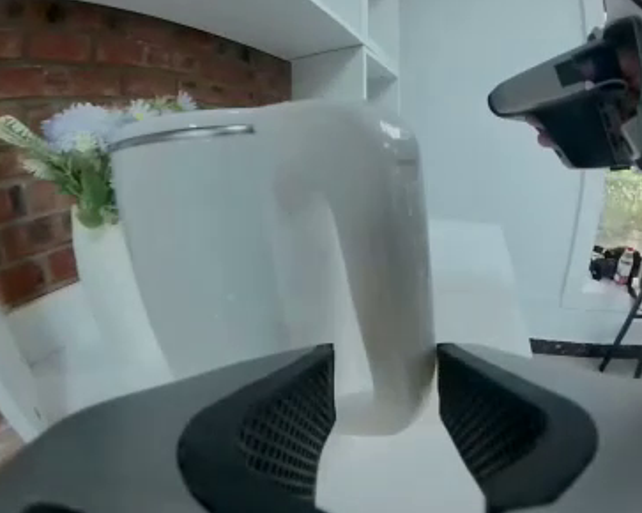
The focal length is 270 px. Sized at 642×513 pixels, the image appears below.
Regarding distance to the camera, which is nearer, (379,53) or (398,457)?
(398,457)

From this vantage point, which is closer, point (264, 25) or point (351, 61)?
point (264, 25)

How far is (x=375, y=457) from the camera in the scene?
0.20 m

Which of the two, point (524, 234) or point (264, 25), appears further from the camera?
point (524, 234)

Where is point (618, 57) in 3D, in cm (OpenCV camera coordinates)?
(19.9, -13.3, 7.7)

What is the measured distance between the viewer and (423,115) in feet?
3.23

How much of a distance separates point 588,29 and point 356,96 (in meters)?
1.11

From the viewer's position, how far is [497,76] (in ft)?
2.53

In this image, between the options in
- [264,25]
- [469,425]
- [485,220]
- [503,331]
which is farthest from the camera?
[485,220]

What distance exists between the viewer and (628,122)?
3.60 inches

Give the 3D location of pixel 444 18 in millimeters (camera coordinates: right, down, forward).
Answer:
(484, -1022, 778)

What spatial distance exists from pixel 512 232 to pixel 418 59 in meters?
0.90

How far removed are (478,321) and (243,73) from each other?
2.577 ft

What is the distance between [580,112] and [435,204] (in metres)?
1.02

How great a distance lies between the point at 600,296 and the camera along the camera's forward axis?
0.83m

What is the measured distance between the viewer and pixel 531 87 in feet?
0.44

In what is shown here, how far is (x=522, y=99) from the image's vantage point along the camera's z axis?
144mm

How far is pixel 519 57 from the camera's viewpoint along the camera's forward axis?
692 millimetres

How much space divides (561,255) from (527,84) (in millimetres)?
1186

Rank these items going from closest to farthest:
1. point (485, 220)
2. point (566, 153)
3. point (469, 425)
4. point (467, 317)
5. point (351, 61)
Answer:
point (469, 425)
point (566, 153)
point (467, 317)
point (351, 61)
point (485, 220)

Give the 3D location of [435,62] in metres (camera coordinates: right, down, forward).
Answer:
(0.460, -0.829, 0.875)

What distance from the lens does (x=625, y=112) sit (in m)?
0.10

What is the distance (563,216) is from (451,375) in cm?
123.0
